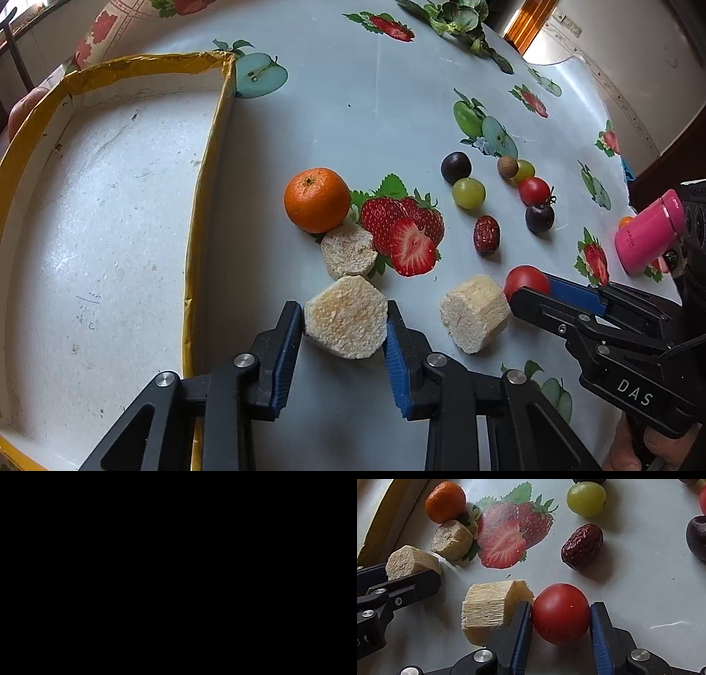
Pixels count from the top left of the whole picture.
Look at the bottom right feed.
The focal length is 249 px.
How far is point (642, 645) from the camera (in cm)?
12.2
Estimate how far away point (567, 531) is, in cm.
16.8
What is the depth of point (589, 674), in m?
0.121
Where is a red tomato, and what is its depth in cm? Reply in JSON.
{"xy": [560, 613], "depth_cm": 10.9}
